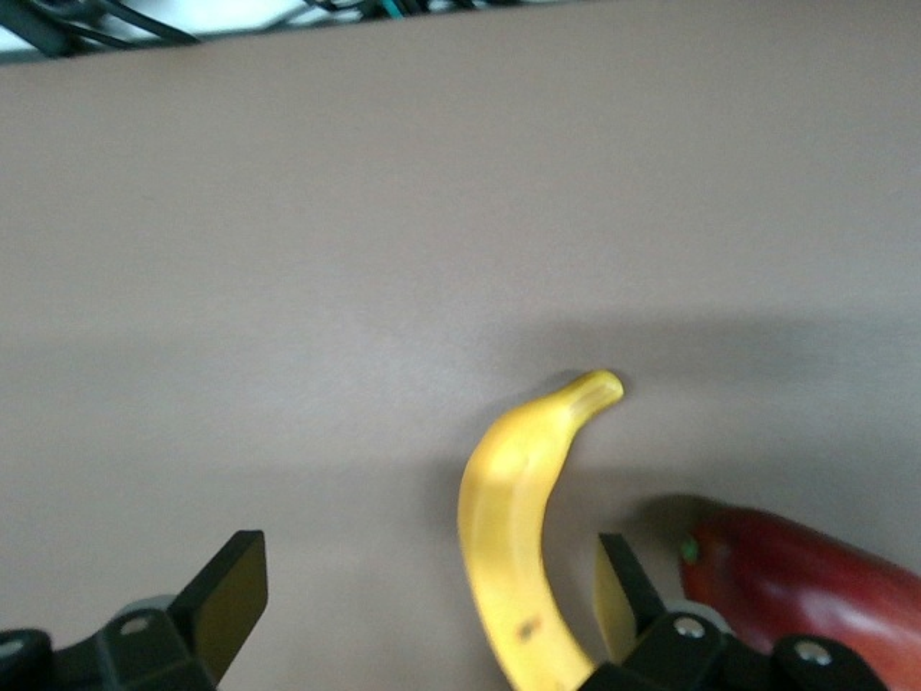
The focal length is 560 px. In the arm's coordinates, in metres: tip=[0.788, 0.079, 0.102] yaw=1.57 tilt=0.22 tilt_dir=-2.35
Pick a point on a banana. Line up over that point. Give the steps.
Banana: at (515, 464)
Spot straight below the gripper: (465, 514)
Error right in the picture ≈ 0.021 m
Error up in the picture ≈ 0.020 m
Picture right, in the arm's axes = (cos(yaw), sin(yaw)) = (cos(1.57), sin(1.57)) = (0.001, 1.000)
Picture up, in the arm's axes = (-sin(yaw), cos(yaw)) = (-1.000, 0.001)
Move = error right · picture right + error up · picture up = 0.021 · (0.001, 1.000) + 0.020 · (-1.000, 0.001) = (-0.020, 0.021) m
Target = tip + move = (0.788, 0.079) + (-0.020, 0.021) = (0.768, 0.100) m
Length of the move = √((-0.020)² + 0.021²) = 0.029 m
Lined up before moving (within 0.02 m)? 0.029 ≥ 0.02, so no
